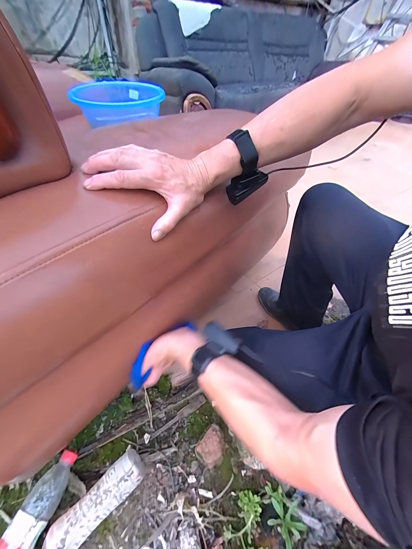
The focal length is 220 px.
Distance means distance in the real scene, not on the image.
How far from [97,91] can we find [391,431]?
1.191 metres

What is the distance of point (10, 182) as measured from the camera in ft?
0.840

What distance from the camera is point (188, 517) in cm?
44.3

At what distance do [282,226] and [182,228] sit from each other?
1.952 feet

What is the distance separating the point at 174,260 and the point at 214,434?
45.1cm

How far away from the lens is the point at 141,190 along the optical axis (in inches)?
11.62

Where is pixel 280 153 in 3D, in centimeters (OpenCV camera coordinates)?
(11.3, -18.4, 32.7)

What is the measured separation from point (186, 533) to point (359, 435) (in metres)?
0.489

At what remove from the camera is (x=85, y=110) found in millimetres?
733

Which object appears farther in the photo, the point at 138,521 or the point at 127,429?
the point at 127,429

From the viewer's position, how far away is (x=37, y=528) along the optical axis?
413mm

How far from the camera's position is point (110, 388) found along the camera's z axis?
17.07 inches

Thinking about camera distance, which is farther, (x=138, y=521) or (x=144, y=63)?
(x=144, y=63)

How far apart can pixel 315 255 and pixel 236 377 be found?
0.394m

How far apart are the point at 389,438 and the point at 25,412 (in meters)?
0.413

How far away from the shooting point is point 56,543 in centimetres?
39.5

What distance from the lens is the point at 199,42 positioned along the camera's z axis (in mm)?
2038

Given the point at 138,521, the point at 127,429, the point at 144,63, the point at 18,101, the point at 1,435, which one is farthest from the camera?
the point at 144,63

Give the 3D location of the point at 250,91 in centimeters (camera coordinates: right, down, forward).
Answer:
(39.0, -160.4, 188.5)

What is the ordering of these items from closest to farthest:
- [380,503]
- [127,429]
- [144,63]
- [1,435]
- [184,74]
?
1. [380,503]
2. [1,435]
3. [127,429]
4. [184,74]
5. [144,63]

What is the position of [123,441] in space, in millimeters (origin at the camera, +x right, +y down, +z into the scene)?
(-207, 421, 541)

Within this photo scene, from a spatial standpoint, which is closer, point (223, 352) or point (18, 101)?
point (18, 101)

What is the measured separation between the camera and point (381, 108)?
27.2 centimetres
